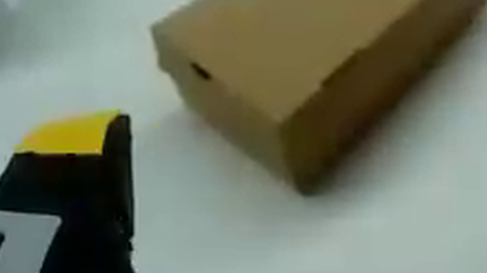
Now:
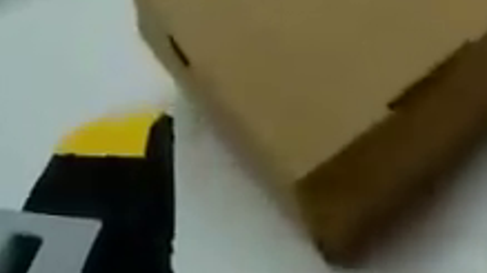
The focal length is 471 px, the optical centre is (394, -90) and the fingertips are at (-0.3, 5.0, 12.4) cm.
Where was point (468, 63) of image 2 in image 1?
[363, 61]
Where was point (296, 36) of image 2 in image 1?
[268, 54]
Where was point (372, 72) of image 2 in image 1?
[310, 64]
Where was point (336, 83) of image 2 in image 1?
[292, 74]
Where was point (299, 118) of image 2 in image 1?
[276, 87]
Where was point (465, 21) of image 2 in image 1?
[357, 36]
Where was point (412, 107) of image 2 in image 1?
[334, 86]
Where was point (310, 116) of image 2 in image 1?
[282, 86]
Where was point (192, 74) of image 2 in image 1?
[210, 82]
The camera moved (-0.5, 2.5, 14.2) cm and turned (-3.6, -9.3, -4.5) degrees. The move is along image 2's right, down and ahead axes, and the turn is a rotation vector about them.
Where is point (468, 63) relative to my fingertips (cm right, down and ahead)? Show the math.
Match in image 1: (363, 61)
Lens distortion: too large to triangulate
Estimated depth ≈ 16.4 cm
Right of the camera ≈ 2.7 cm
Down from the camera ≈ 5.6 cm
Offset = (right, down, depth) − fingertips = (2.7, 5.6, 16.4) − (-0.3, 5.0, 12.4) = (3.0, 0.6, 4.0) cm
Between the fingers? no
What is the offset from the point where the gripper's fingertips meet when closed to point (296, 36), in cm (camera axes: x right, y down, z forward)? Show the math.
Match in image 1: (268, 54)
Lens distortion: too large to triangulate
Estimated depth ≈ 16.8 cm
Right of the camera ≈ -3.6 cm
Down from the camera ≈ 4.7 cm
Offset = (right, down, depth) − fingertips = (-3.6, 4.7, 16.8) − (-0.3, 5.0, 12.4) = (-3.3, -0.3, 4.4) cm
Between the fingers? no
